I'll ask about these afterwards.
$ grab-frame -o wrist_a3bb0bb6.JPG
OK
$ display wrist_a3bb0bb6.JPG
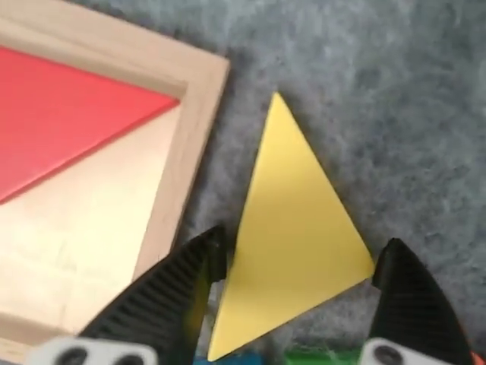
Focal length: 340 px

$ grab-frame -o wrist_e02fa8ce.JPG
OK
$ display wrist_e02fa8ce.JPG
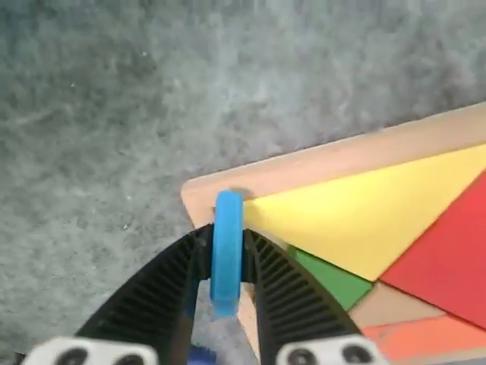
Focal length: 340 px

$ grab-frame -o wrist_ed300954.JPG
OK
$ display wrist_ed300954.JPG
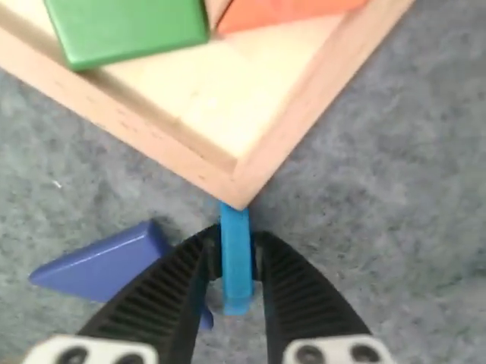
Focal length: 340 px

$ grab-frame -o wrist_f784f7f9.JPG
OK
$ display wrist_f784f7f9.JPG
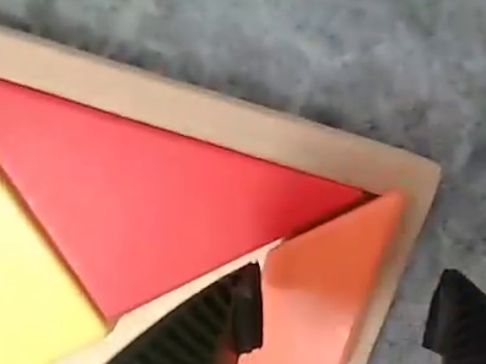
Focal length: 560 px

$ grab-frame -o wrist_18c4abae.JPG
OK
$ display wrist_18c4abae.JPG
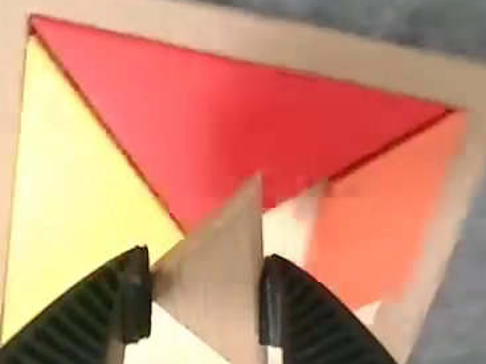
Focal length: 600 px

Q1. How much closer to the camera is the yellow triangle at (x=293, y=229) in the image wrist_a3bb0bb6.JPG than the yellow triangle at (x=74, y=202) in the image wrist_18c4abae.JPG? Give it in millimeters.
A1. 33

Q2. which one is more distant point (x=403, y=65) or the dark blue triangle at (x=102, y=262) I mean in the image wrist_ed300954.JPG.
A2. dark blue triangle at (x=102, y=262)

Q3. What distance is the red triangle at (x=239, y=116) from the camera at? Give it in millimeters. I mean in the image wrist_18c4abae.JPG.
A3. 142

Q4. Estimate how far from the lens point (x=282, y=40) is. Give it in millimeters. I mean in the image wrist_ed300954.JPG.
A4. 90

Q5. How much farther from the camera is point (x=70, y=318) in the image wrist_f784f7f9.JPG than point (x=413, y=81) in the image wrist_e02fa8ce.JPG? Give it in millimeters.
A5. 25

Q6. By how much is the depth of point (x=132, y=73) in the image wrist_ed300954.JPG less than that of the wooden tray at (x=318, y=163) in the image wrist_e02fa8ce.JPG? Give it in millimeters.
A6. 23

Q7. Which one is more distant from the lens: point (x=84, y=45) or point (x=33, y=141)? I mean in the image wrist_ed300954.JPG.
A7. point (x=33, y=141)

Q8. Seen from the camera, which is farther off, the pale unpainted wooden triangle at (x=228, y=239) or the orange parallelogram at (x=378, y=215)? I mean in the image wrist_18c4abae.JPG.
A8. orange parallelogram

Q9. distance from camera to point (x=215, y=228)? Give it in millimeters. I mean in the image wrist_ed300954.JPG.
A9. 116

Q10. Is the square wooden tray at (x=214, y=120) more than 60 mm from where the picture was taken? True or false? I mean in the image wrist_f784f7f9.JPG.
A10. True

